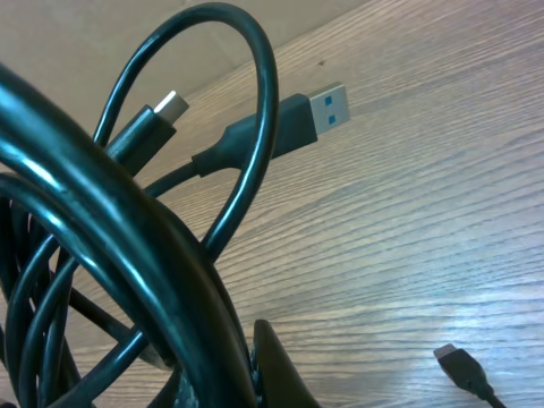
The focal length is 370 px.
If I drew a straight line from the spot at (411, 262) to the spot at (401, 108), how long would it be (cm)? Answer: 16.4
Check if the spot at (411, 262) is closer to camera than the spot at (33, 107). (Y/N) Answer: N
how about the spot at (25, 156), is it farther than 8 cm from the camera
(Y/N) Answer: N
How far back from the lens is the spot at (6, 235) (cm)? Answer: 9.2
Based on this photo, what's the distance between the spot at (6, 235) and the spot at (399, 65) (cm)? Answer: 41.5
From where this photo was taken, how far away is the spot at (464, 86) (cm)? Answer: 36.6
